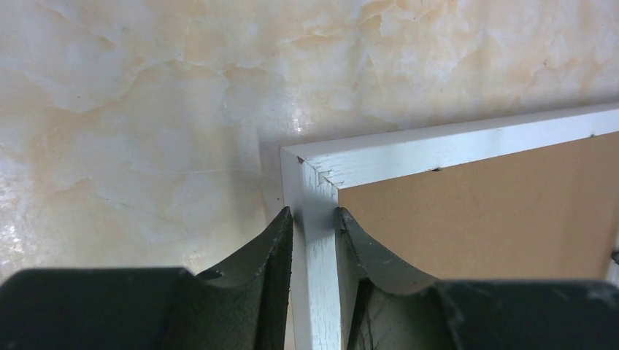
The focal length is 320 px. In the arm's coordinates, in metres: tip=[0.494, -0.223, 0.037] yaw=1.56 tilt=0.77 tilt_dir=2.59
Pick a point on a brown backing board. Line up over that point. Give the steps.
Brown backing board: at (508, 216)
Where the gripper would land: (314, 215)
Error right in the image ~ 0.155 m
Error up in the image ~ -0.027 m
Image right, in the arm's axes = (cos(yaw), sin(yaw)) = (cos(1.56), sin(1.56)) = (0.011, 1.000)
Image up, in the arm's axes = (-sin(yaw), cos(yaw)) = (-1.000, 0.011)
Move = error right * image right + error up * image up = 0.155 * (0.011, 1.000) + (-0.027) * (-1.000, 0.011) = (0.029, 0.155) m
Target = tip + move = (0.494, -0.223) + (0.029, 0.155) = (0.523, -0.068) m
Distance to move = sqrt(0.029**2 + 0.155**2) = 0.158 m
Lined up already (within 0.02 m)? 0.158 >= 0.02, so no
